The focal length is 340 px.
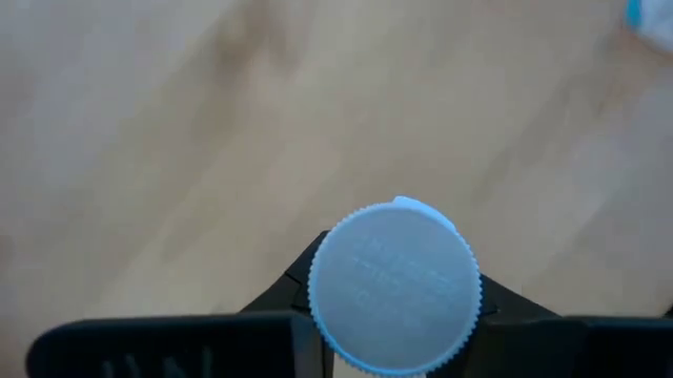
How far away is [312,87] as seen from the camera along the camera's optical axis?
0.160 meters

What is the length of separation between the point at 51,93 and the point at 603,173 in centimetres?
27.1

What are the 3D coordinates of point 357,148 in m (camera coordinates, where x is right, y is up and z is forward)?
(0.008, 0.020, 0.155)

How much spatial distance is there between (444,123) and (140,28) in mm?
161

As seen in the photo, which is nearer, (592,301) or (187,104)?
(592,301)

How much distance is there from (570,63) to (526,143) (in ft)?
0.128

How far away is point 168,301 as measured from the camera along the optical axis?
165 millimetres

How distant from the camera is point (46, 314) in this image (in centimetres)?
17.4

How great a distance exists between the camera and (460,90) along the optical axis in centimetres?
15.0

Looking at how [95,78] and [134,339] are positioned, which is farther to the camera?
[95,78]

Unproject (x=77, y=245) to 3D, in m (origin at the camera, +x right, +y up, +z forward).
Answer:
(-0.135, -0.027, 0.173)

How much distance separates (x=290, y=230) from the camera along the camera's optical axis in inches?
6.22

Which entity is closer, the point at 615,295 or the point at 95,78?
the point at 615,295

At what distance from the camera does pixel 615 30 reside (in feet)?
0.468

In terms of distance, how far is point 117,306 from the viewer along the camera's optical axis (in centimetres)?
16.9

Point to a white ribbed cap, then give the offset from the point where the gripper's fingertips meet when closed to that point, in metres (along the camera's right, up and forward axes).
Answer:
(394, 286), offset (0.000, 0.003, -0.050)

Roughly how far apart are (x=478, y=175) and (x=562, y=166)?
0.112 feet

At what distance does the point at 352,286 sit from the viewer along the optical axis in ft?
0.197
